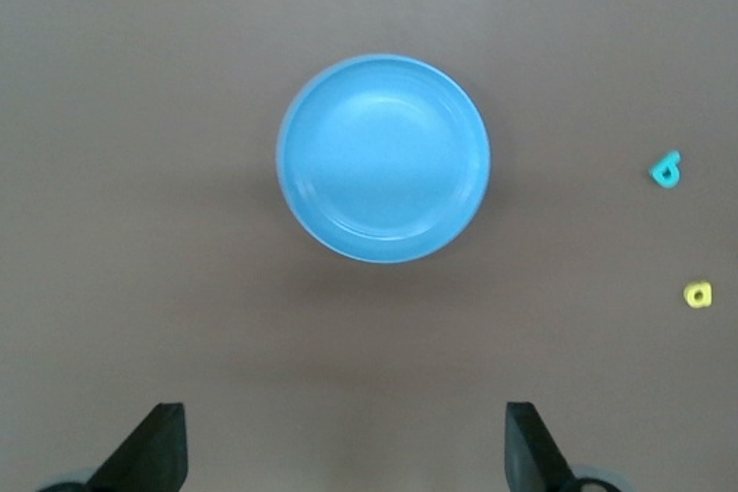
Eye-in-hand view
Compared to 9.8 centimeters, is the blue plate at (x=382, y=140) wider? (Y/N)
Y

